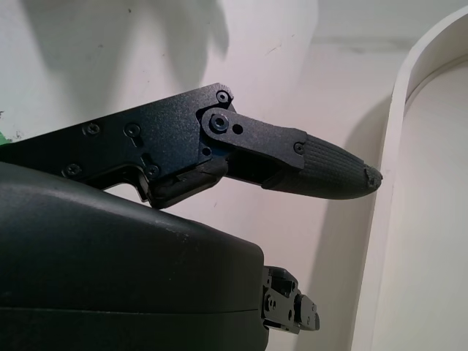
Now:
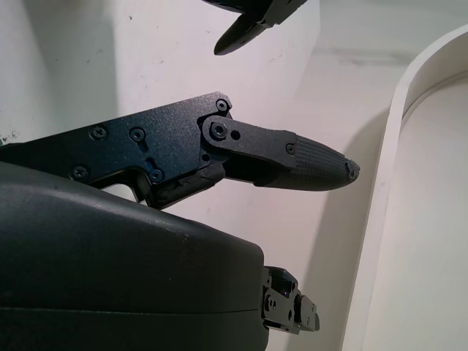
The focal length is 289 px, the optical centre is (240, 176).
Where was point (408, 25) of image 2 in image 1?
[407, 10]
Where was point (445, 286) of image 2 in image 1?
[451, 272]
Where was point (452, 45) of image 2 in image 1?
[453, 28]
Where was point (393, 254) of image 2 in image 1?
[399, 242]
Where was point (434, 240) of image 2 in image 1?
[439, 227]
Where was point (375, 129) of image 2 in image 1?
[376, 117]
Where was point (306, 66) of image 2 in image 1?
[306, 56]
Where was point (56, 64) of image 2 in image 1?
[57, 61]
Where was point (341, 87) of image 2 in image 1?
[340, 76]
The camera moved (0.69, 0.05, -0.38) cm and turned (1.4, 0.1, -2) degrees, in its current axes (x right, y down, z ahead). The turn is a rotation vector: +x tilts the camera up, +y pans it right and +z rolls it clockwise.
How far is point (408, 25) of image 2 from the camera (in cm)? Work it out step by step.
In image 1: (407, 10)
Lens distortion: small
Without the rotation = (407, 10) rotated by (-1.4, -0.1, 2) degrees = (410, 25)
Disparity in x = 410 - 408 = 2 px, too small to triangulate
Estimated depth ~ 121.4 cm
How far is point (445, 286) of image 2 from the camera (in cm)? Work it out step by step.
In image 1: (451, 272)
Lens distortion: small
Without the rotation = (451, 272) rotated by (-1.4, -0.1, 2) degrees = (448, 287)
Disparity in x = 448 - 445 = 3 px, too small to triangulate
Estimated depth ~ 68.6 cm
